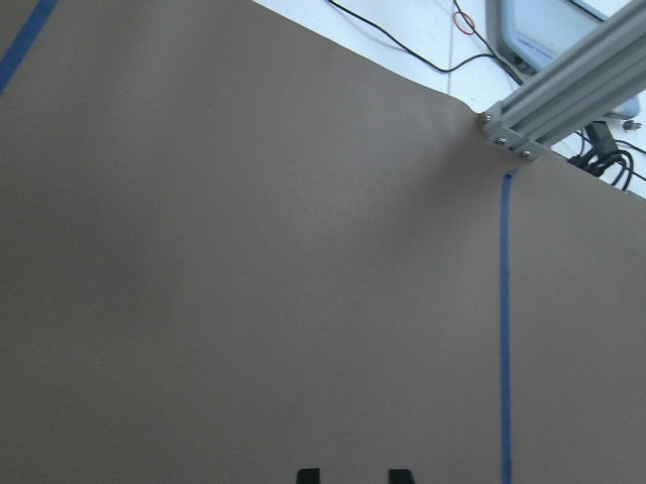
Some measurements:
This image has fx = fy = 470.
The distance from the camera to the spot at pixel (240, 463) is 261 mm.
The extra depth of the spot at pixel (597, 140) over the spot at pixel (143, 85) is 410 mm.
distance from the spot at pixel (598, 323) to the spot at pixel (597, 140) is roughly 408 mm
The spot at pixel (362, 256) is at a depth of 349 mm.
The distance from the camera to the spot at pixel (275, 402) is 282 mm.
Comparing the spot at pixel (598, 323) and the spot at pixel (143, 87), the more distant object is the spot at pixel (598, 323).
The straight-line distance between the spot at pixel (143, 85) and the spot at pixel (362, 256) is 194 mm.
